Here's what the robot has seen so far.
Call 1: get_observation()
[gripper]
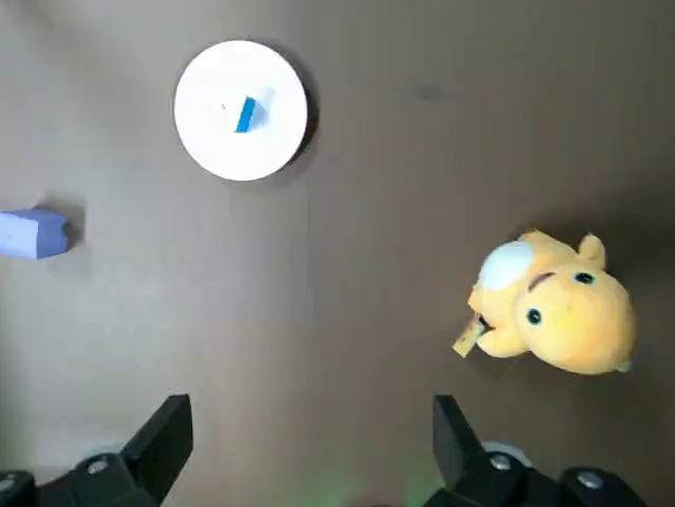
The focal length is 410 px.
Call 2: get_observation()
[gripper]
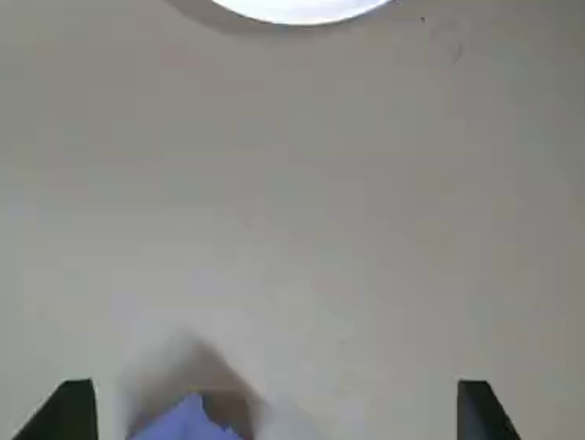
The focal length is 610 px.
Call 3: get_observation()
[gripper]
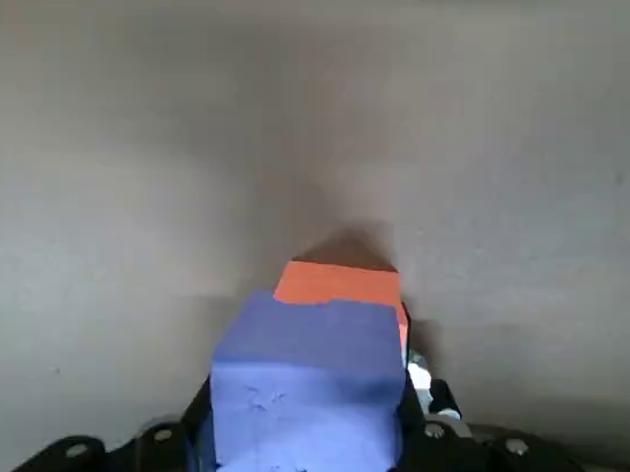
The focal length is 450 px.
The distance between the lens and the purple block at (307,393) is 12.4cm.
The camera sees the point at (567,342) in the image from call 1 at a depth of 39.4cm.
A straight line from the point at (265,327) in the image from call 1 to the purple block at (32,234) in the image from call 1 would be 34.9cm long.
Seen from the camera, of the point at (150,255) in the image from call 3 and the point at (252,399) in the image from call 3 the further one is the point at (150,255) in the image from call 3.
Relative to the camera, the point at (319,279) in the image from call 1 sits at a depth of 61.4cm.
